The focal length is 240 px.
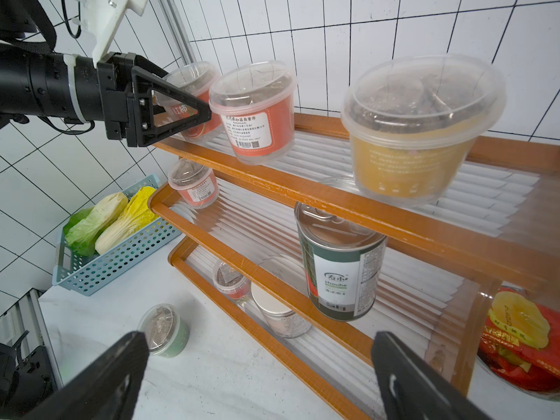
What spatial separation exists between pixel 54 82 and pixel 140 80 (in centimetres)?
7.2

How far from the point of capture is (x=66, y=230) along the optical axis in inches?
21.61

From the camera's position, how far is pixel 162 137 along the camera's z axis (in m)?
0.238

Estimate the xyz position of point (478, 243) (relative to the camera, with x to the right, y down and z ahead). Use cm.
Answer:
(10.9, 1.7, 14.1)

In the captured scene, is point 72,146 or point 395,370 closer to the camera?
point 395,370

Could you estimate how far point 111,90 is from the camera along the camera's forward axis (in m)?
0.208

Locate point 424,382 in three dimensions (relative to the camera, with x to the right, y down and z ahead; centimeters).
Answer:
(4.1, 4.6, 7.2)

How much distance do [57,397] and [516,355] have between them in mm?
428

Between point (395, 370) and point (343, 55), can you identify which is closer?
point (395, 370)

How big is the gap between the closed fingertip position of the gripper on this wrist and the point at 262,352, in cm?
34.9

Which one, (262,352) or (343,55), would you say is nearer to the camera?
(262,352)

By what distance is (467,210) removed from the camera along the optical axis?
0.523 ft

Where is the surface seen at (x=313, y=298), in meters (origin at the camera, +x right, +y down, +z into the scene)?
(0.035, 0.091, 0.263)

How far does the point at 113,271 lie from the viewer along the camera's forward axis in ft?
1.776

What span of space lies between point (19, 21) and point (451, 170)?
340 mm

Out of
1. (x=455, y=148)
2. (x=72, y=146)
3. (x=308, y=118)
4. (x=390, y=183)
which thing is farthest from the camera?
(x=72, y=146)

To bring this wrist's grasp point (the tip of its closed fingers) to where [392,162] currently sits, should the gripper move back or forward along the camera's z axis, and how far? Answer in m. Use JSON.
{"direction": "forward", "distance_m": 0.050}

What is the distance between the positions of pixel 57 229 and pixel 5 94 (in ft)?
1.854

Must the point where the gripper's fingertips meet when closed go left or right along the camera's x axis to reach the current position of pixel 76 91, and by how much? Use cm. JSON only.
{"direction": "left", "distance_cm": 18.2}

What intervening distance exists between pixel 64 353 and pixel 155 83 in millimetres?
565

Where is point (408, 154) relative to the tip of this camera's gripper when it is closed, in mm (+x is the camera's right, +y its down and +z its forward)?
(78, -79, 42)

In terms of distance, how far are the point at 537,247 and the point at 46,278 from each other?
0.926 m

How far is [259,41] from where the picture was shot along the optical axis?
1.827ft

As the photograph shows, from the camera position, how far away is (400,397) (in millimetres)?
84

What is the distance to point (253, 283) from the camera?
0.344 metres

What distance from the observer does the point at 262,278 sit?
305mm

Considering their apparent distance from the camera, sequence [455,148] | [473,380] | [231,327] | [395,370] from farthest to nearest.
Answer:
[231,327] > [473,380] > [455,148] > [395,370]
